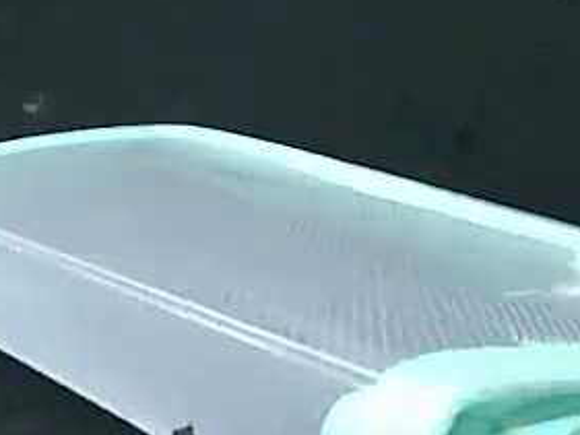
Based on this photo, what's the distance between the surface at (x=159, y=99) and the surface at (x=488, y=52)? Roughly is fine. Spell it out.
eleven centimetres
Estimate the distance from the camera to the surface at (x=459, y=69). Roughly is fine. Spell it out.
thirty-one centimetres
What's the range from the camera to the surface at (x=420, y=122)? Roughly is fine. Spell it out.
thirty centimetres
Give the depth of the surface at (x=492, y=126) relative to the camera. Roughly is fine. Spell it out.
thirty-one centimetres
What's the distance to the surface at (x=267, y=48) from the camera position? Roughly is fine. Spell it out.
thirty-one centimetres
The surface at (x=267, y=48) from the surface at (x=492, y=126), distance? Roughly is fine. Spell it out.
eight centimetres
